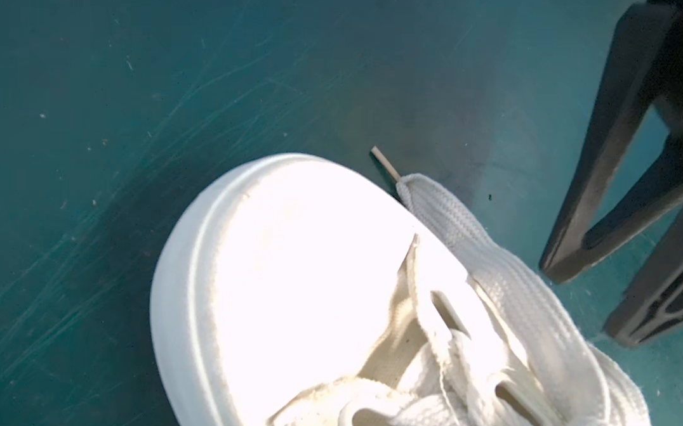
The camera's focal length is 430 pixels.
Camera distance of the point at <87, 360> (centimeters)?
12.4 centimeters
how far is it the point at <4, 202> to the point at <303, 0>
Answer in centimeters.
13.1 centimeters
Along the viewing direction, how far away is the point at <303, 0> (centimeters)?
19.8 centimeters
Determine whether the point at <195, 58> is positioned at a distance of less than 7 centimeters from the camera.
Nope
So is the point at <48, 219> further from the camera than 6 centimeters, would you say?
Yep
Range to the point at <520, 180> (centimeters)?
21.8 centimeters
